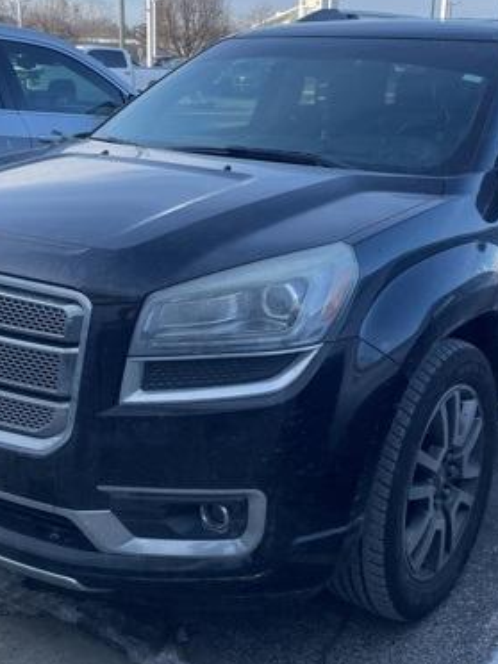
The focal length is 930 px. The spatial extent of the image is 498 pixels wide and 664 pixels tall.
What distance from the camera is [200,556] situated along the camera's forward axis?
2.37m

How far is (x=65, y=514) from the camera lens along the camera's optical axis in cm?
238

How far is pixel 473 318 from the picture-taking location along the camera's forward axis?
2925mm

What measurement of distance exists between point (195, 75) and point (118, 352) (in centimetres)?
231

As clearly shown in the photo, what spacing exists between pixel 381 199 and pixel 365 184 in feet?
0.49

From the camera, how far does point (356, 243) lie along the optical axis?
2.49 m

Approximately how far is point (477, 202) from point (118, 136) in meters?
1.62

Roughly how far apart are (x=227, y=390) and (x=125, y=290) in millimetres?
350

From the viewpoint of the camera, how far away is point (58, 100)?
6041 millimetres

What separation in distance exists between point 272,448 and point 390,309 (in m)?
0.51

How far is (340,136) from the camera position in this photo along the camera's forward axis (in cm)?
346

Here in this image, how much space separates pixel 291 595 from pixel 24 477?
29.7 inches

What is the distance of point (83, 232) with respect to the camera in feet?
8.10

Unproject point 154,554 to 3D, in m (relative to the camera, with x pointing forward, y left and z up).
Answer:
(2.37, 0.23, -0.55)

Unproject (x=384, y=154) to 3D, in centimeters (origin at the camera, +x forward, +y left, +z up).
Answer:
(331, -49, 64)

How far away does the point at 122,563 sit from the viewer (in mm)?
2367

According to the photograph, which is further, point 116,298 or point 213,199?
point 213,199

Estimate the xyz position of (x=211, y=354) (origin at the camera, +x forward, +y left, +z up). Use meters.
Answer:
(2.31, 0.09, -0.05)

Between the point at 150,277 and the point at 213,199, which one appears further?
the point at 213,199

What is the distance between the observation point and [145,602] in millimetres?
2422
